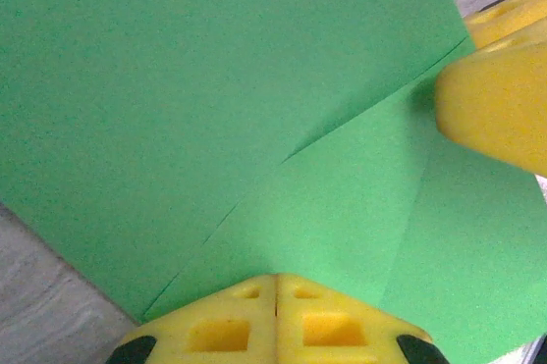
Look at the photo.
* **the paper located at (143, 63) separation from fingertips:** 6 cm
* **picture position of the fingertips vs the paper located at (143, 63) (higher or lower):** lower
